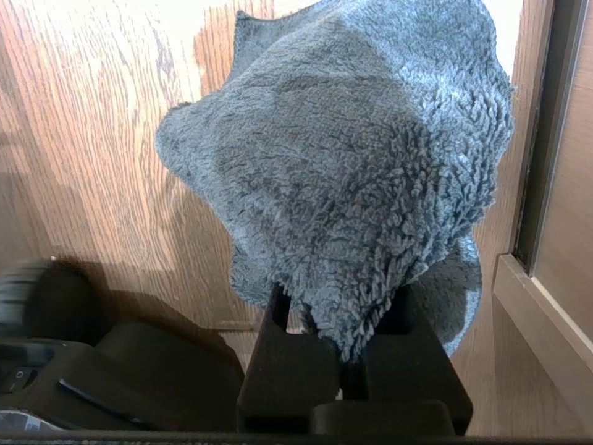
[request] What's the z-distance of point <128, 40> from the camera in centimeters? Roughly is fine. Just the number.
[reply] 41
[request] Depth of point <31, 292> from the viewer in centimeters? Roughly is fine. Just the number.
[reply] 46
[request] Please estimate how far point <128, 40> lies from point <104, 274>. (in centimeters) Roughly is fine. Just the number.
[reply] 30
[request] Depth reading at point <104, 274> in centimeters? Roughly is fine. Just the number.
[reply] 54
